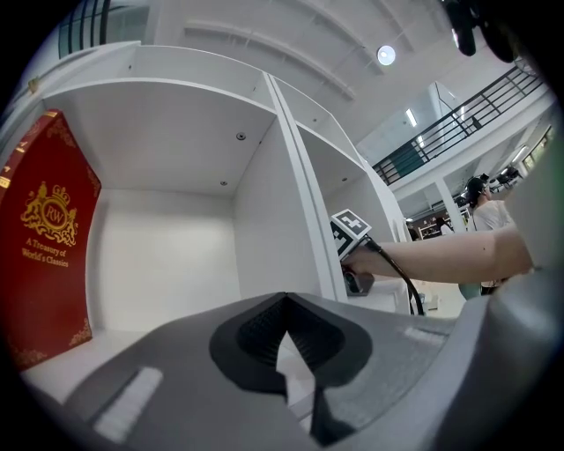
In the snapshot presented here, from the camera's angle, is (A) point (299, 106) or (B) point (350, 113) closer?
(A) point (299, 106)

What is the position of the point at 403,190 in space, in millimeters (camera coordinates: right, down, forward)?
(3123, -947, 2710)

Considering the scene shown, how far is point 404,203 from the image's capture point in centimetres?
282.7

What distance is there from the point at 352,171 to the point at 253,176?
0.835 feet

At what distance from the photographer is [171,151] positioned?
0.17 meters

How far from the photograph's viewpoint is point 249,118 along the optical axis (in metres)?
0.15

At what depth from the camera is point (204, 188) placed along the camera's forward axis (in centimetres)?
27.9

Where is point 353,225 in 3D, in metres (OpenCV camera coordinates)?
(0.126, -0.003, 0.222)

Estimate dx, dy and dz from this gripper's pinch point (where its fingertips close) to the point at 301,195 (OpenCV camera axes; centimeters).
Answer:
(0.9, -8.2, 0.8)

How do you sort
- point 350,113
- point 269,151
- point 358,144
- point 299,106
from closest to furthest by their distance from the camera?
point 269,151
point 299,106
point 350,113
point 358,144

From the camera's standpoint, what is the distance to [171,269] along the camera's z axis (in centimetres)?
21.4

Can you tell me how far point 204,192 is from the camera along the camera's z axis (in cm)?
29.0

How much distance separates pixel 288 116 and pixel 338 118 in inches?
150.70

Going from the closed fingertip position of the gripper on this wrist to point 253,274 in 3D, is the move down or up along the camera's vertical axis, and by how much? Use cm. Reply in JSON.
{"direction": "down", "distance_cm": 2.4}

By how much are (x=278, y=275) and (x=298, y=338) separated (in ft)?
0.24

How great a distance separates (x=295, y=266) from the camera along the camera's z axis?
0.12 meters

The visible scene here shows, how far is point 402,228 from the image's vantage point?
995 mm

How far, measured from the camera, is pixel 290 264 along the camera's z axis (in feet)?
0.42

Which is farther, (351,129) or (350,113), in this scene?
(351,129)

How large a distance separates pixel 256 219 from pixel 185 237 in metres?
0.18

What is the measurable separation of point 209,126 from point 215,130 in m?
0.01

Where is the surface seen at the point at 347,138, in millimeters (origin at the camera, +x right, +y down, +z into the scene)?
(207, -285, 357)

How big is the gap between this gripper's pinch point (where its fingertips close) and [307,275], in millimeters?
18

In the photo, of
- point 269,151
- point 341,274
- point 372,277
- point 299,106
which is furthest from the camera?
point 299,106

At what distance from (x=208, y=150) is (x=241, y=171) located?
80 millimetres

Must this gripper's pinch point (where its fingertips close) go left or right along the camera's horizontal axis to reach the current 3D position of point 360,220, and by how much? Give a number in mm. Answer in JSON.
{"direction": "right", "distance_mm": 143}
